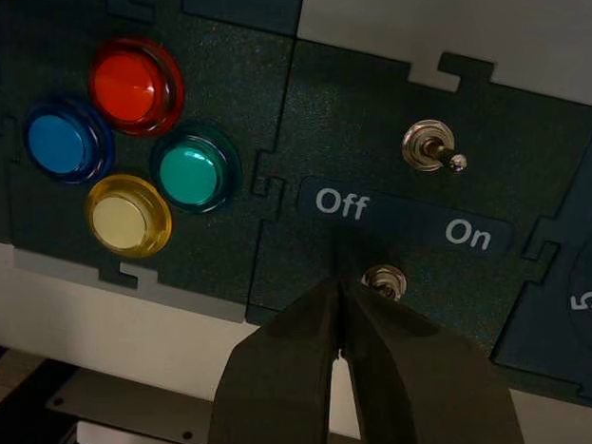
Question: What is the distance between the camera and the bottom switch? Use millimetres. Don't guess: give "not visible" if it isn't shown.
Answer: 148 mm

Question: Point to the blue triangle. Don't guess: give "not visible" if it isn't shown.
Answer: not visible

